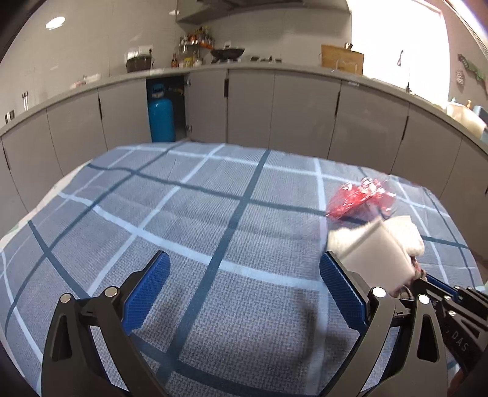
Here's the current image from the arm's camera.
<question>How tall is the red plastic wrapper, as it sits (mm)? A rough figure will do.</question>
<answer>As it sits, the red plastic wrapper is 41 mm tall.</answer>
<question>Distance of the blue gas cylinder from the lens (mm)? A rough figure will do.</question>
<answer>The blue gas cylinder lies at roughly 1397 mm from the camera.</answer>
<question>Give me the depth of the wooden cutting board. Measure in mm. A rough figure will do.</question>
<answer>Relative to the camera, the wooden cutting board sits at a depth of 1019 mm.</answer>
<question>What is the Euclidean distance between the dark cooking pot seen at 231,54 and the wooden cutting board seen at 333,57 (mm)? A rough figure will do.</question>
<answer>Between the dark cooking pot seen at 231,54 and the wooden cutting board seen at 333,57, the distance is 858 mm.</answer>
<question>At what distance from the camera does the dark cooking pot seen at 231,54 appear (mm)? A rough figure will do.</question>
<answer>The dark cooking pot seen at 231,54 sits 1278 mm from the camera.</answer>
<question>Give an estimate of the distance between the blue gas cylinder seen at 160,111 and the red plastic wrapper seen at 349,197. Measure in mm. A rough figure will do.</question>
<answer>A straight line from the blue gas cylinder seen at 160,111 to the red plastic wrapper seen at 349,197 would be 1659 mm long.</answer>
